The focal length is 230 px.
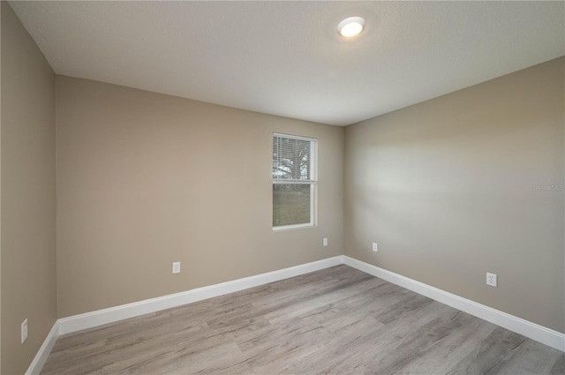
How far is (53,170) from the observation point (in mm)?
2016

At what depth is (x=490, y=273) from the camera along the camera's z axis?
2.28 meters

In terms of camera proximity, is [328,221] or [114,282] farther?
[328,221]

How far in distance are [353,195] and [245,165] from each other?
6.22 ft

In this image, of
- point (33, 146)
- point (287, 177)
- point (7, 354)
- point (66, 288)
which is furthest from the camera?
point (287, 177)

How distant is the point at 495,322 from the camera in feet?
7.29

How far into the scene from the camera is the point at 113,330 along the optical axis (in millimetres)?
2137

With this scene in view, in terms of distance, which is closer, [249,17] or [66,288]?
[249,17]

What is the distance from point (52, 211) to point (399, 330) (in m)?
3.32

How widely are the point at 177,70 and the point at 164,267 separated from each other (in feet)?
6.68

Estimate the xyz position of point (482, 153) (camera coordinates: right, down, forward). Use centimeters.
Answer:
(205, -34, 233)

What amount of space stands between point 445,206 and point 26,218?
377cm

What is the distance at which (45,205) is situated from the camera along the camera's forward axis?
1832 millimetres

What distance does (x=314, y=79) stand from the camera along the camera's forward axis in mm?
2219

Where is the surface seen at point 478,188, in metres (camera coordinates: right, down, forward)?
(2.03, 0.01, 2.35)

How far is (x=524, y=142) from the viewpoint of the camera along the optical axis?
2.07 meters

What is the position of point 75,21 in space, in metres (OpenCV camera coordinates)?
(-1.32, -1.06, 1.45)

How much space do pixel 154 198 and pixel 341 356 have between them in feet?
7.67

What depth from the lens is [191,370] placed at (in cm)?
169

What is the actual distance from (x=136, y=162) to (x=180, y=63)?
1.14 metres

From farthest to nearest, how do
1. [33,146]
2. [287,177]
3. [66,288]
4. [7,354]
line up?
[287,177]
[66,288]
[33,146]
[7,354]

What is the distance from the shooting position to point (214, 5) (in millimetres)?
1318

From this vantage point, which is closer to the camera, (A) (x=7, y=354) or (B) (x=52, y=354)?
(A) (x=7, y=354)
